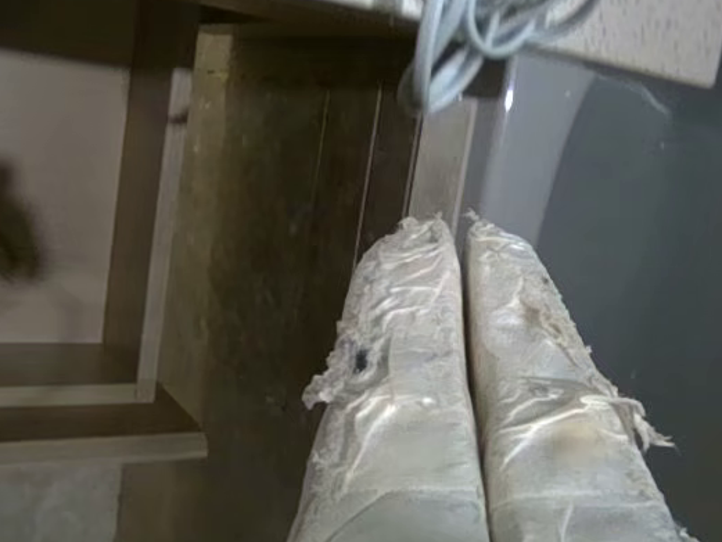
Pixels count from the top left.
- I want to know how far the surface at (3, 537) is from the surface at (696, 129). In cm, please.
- Around 90.2 centimetres.
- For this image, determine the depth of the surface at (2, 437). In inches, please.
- It's roughly 25.7 inches from the lens.
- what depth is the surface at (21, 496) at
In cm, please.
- About 99.5 centimetres.
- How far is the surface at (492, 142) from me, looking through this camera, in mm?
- The depth is 556 millimetres.
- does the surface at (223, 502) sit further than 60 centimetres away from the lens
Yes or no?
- Yes.
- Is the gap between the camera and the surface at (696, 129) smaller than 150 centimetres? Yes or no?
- Yes.
